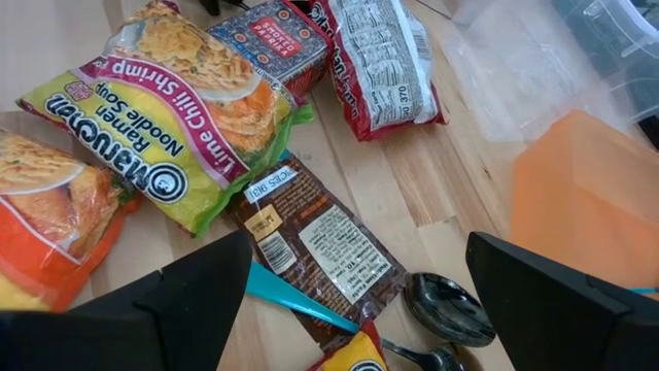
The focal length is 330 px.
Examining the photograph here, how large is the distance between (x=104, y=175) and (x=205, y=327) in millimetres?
149

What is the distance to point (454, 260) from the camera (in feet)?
0.884

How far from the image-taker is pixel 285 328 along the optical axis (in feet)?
0.686

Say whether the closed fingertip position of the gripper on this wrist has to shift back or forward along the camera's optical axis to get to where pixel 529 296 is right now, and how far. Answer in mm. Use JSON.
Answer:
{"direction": "back", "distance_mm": 30}

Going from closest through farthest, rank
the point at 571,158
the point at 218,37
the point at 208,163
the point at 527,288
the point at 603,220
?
the point at 527,288
the point at 208,163
the point at 218,37
the point at 571,158
the point at 603,220

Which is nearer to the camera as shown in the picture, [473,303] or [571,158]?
[473,303]

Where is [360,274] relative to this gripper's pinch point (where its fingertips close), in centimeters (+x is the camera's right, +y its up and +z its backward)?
(1.2, -4.2, -12.3)

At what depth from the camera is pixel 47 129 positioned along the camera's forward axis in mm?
210

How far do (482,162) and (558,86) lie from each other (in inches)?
8.08

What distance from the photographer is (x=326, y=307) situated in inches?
8.50

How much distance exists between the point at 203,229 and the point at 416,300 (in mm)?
151

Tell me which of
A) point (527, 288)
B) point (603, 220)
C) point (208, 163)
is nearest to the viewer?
point (527, 288)

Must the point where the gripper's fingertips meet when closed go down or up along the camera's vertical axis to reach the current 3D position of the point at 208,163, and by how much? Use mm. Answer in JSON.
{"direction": "up", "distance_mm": 32}

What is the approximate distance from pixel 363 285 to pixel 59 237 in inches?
6.92

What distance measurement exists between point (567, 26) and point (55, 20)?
2.066ft

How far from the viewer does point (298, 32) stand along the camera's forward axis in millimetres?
256

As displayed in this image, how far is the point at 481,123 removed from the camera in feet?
1.141

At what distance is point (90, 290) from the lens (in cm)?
18.4

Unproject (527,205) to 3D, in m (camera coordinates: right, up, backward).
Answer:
(0.176, -0.016, -0.295)

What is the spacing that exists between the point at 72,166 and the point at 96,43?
0.405 feet

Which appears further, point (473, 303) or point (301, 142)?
point (301, 142)

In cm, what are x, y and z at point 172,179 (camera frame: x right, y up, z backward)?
(-8.8, 0.4, -18.7)

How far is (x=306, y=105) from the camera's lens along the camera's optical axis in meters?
0.238

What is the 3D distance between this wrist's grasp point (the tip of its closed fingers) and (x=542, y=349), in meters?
0.054

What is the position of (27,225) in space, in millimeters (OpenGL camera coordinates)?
(-143, -18, -157)

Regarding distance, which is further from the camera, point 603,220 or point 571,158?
point 603,220

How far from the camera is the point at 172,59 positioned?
0.664ft
